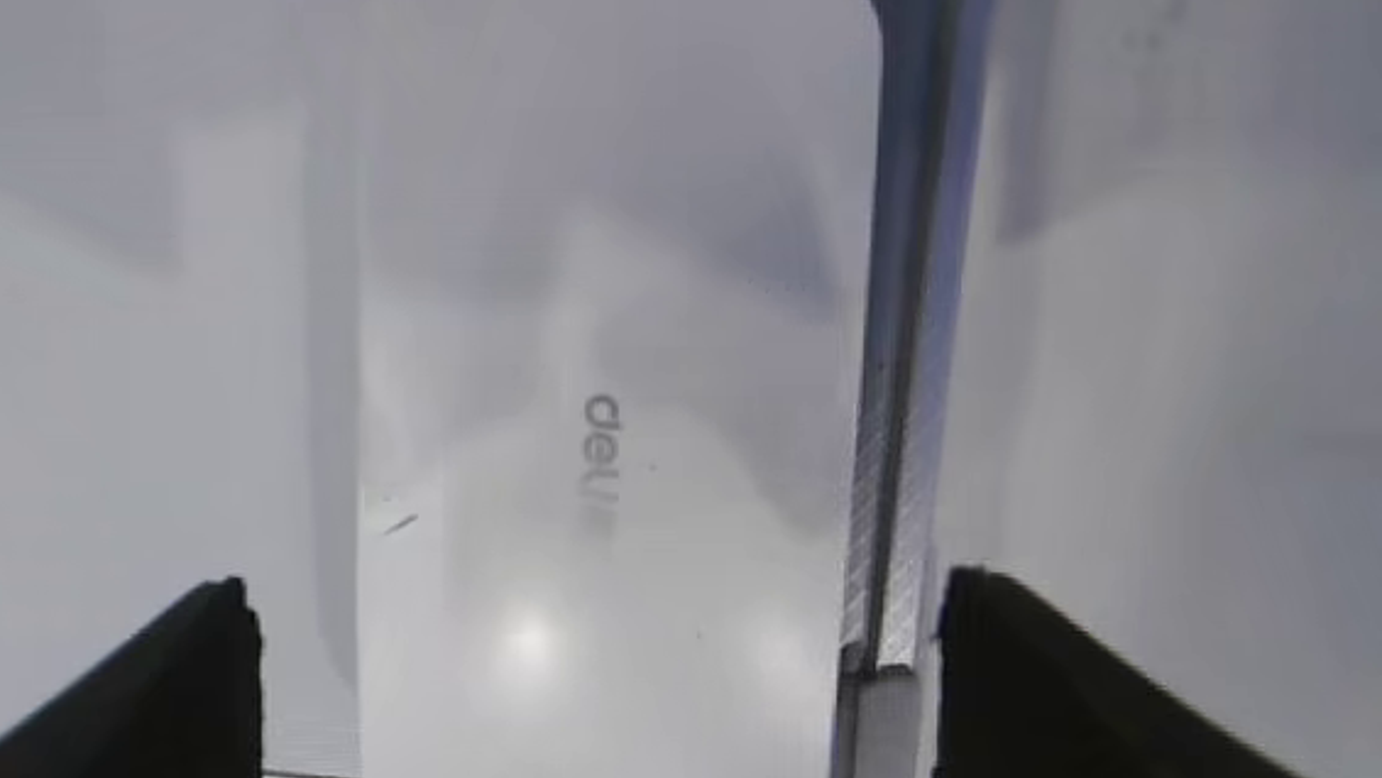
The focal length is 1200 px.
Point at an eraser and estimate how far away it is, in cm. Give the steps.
Pixel: (612, 346)
Opposite edges: (361, 414), (852, 437)
Span in pixels = √((852 - 361)² + (437 - 414)²) = 492 px
Physical span ≈ 5.9 cm
Distance = focal length · physical span / span in pixels = 1200 · 5.9 / 492 = 14.4 cm
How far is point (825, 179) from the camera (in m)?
0.140
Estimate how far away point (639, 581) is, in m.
0.147
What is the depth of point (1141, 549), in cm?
18.6
